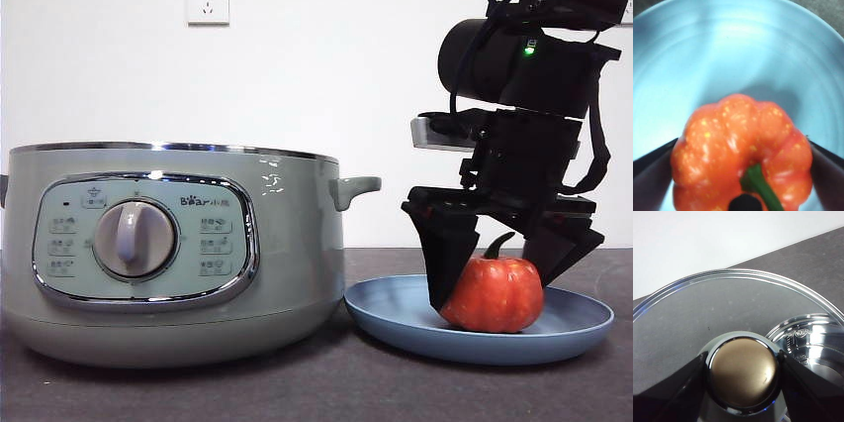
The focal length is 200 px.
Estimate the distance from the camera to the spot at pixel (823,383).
It's about 9 centimetres away.
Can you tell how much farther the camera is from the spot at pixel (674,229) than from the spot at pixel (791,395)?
56 centimetres.
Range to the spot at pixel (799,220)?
77 centimetres or so.
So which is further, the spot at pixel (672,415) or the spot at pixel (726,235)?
The more distant is the spot at pixel (726,235).
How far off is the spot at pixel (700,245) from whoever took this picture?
Estimated at 73 centimetres.
